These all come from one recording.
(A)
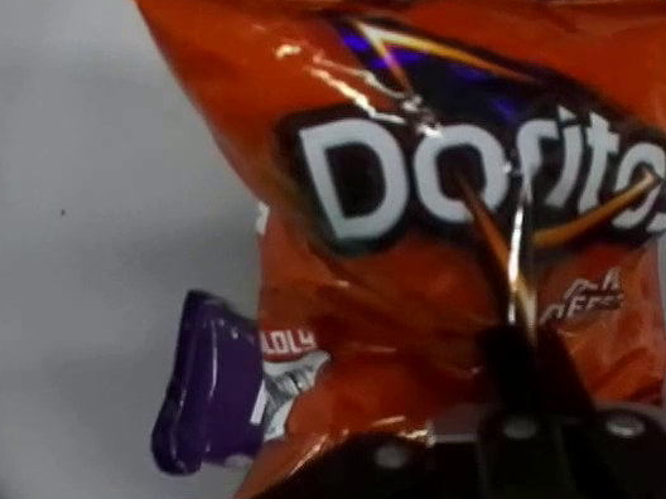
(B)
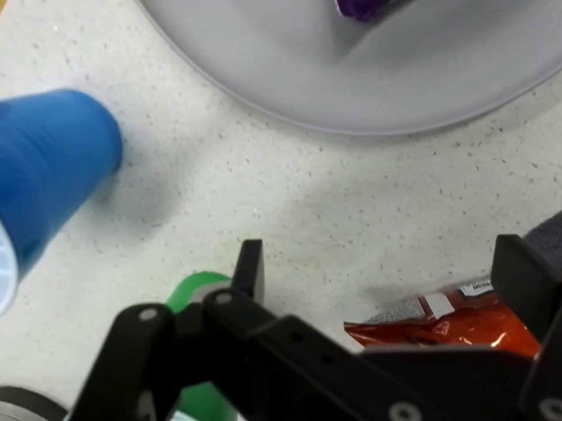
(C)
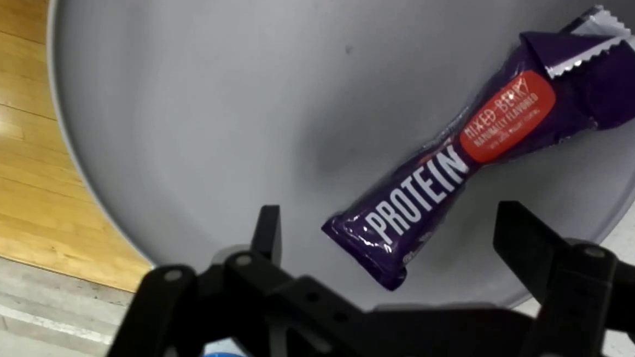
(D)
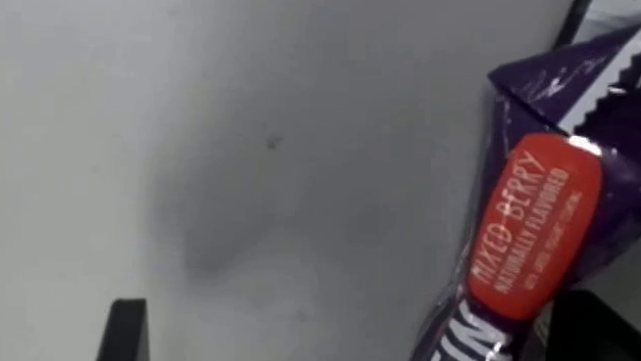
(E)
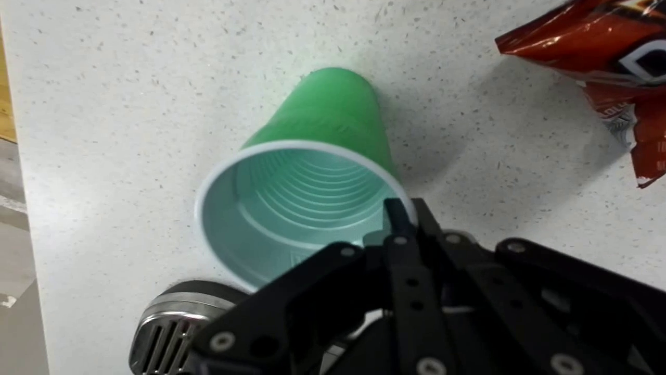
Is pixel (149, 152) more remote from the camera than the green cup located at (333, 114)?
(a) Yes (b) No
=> a
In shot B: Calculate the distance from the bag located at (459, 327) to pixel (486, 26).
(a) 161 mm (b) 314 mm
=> a
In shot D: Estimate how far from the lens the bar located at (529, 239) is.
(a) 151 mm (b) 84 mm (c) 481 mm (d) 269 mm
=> a
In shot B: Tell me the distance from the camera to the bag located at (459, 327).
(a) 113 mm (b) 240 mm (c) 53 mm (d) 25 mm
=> b
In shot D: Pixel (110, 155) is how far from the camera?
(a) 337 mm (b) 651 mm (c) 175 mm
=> c
